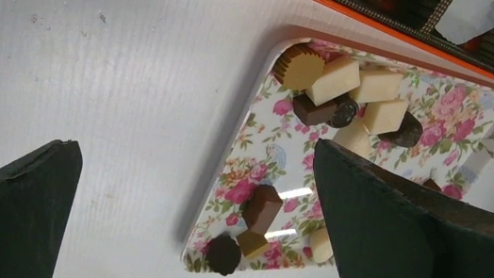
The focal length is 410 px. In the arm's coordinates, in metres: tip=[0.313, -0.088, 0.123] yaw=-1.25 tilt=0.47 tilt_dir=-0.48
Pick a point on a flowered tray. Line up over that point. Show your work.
Flowered tray: at (470, 114)
Where the gripper would land: (133, 36)
Error right in the picture ≈ 0.303 m
Error up in the picture ≈ -0.118 m
Picture right, in the arm's axes = (cos(yaw), sin(yaw)) = (cos(-1.25), sin(-1.25)) = (0.315, -0.949)
Picture up, in the arm's axes = (-sin(yaw), cos(yaw)) = (0.949, 0.315)
Move = error right * picture right + error up * picture up = 0.303 * (0.315, -0.949) + (-0.118) * (0.949, 0.315) = (-0.017, -0.325) m
Target = tip + move = (0.313, -0.088) + (-0.017, -0.325) = (0.296, -0.413) m
Distance to move = sqrt((-0.017)^2 + (-0.325)^2) = 0.325 m
Lined up before the move (within 0.02 m)? 0.325 >= 0.02, so no
